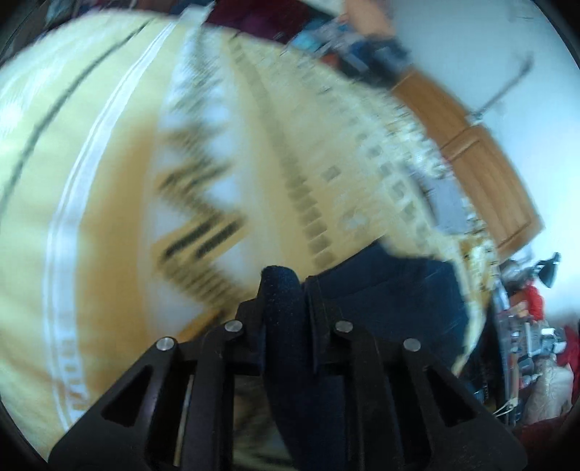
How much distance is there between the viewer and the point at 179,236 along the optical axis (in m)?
0.167

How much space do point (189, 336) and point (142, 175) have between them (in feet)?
0.488

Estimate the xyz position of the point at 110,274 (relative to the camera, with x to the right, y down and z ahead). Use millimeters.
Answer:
(-124, 30, 119)

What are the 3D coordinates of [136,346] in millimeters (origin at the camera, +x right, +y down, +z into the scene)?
(-98, 75, 106)

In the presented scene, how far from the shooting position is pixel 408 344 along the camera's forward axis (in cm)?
6.7

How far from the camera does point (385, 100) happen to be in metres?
1.063

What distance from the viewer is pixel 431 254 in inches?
17.03

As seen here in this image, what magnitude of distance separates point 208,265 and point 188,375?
0.356 feet

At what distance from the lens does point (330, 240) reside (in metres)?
0.265

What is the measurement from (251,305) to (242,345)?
25 mm

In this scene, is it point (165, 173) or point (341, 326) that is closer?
point (341, 326)

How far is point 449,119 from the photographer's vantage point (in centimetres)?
101.2

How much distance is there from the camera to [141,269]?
5.33 inches

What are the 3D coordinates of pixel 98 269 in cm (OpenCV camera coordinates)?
(-13.3, 2.6, 11.4)

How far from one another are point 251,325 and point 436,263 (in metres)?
0.434

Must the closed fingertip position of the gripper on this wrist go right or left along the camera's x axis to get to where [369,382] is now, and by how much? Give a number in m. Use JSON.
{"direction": "right", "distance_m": 0.025}

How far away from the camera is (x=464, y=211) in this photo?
75.0 cm

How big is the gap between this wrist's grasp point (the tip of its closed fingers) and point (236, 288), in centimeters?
5.8

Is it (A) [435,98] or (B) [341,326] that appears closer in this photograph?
(B) [341,326]

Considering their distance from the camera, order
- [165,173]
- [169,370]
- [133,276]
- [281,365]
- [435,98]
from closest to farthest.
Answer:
[169,370] → [281,365] → [133,276] → [165,173] → [435,98]

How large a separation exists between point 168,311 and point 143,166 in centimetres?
14.0

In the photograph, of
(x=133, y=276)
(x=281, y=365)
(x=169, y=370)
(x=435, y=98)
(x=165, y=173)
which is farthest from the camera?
(x=435, y=98)

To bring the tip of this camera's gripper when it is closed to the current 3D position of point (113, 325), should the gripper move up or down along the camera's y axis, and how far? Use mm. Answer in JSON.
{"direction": "down", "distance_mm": 27}

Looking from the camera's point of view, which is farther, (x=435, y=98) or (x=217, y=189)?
(x=435, y=98)

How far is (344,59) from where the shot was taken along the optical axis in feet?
3.471

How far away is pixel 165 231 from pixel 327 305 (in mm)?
138

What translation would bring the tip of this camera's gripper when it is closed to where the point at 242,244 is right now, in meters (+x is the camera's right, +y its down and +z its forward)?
(-0.039, -0.024, 0.067)
